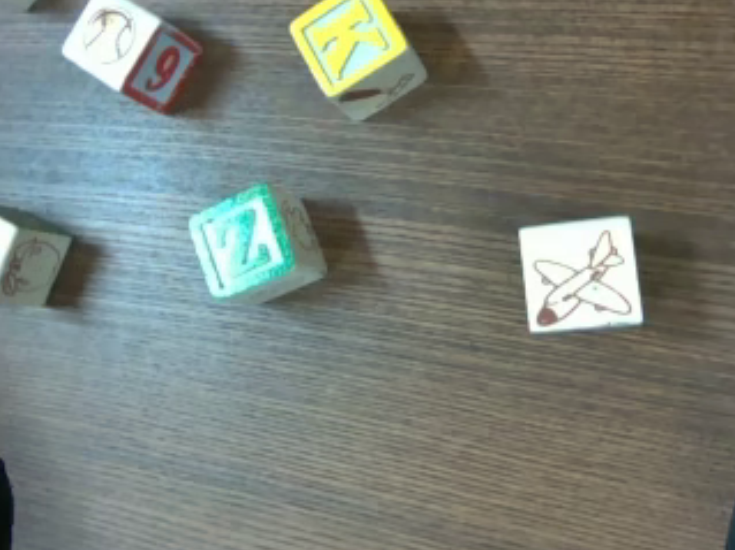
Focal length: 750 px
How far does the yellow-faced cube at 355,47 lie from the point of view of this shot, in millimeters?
229 mm
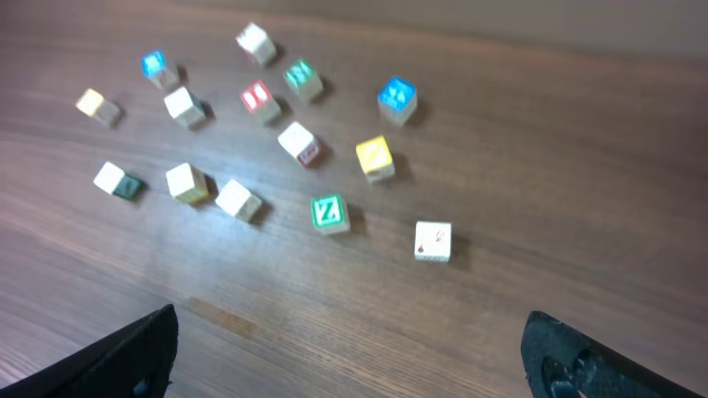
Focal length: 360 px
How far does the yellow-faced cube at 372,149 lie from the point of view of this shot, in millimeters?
356 mm
